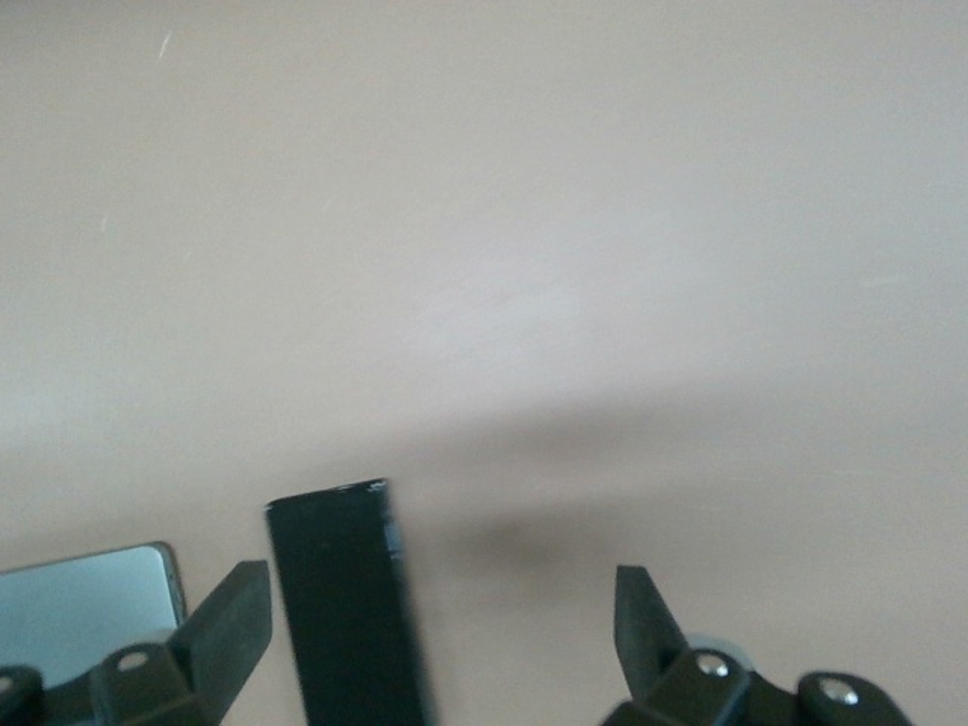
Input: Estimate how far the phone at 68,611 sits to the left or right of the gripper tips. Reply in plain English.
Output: 9.2 inches left, approximately.
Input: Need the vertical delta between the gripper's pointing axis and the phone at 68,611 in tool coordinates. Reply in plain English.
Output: Jog 4.1 inches down.
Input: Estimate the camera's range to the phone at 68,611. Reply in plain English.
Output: 13.4 inches or so.
